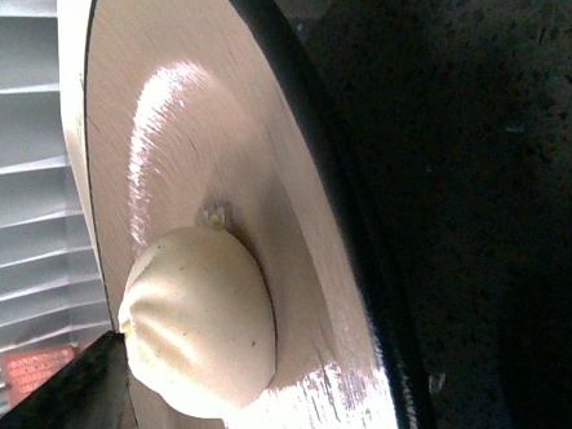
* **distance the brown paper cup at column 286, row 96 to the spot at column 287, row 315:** no brown paper cup in view
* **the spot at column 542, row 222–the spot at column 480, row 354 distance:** 3.3 centimeters
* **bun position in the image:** column 202, row 322
